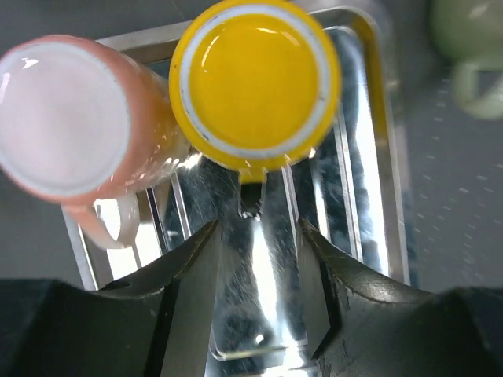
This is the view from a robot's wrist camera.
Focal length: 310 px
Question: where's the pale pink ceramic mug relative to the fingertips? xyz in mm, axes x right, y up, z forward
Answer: (-78, 46, -8)

